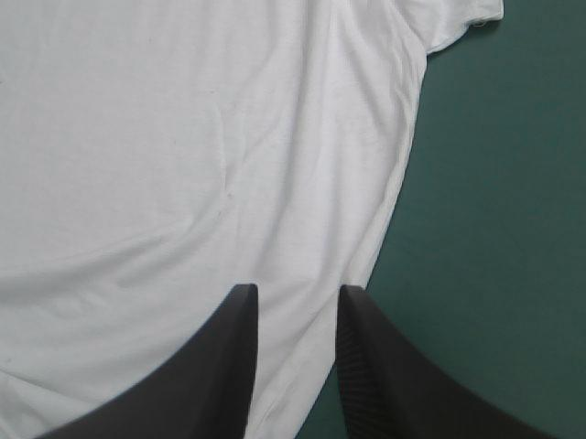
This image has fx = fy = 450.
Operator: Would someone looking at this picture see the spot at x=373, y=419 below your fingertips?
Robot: Yes.
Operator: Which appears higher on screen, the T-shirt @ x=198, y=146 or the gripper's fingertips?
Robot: The T-shirt @ x=198, y=146 is higher in the shot.
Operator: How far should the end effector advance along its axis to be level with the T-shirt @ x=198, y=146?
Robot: Roughly 0.246 m.
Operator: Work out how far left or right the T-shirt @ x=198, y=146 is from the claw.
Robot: About 0.077 m left.
